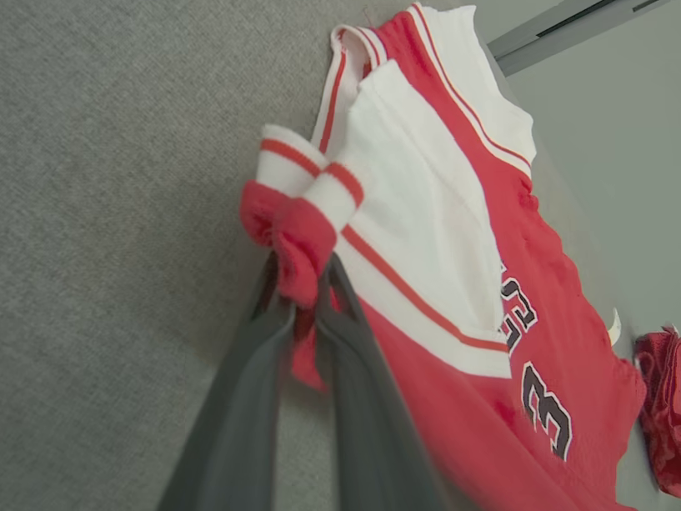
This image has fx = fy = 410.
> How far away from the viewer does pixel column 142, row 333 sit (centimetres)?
Roughly 12.6 cm.
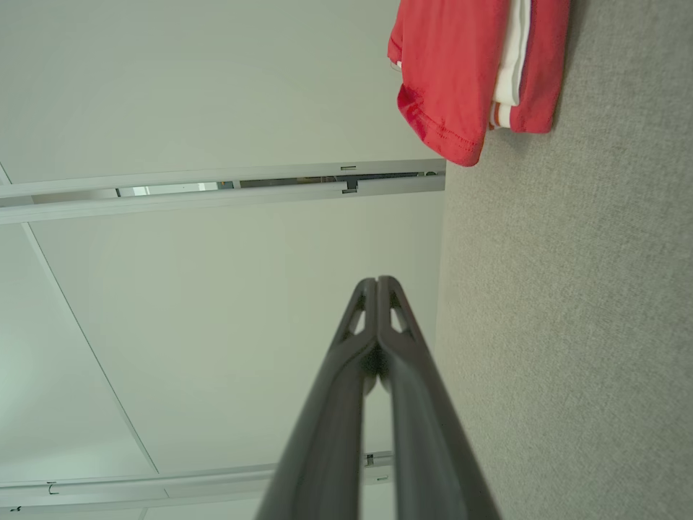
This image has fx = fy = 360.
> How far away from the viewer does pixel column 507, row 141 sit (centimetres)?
Roughly 26.4 cm.
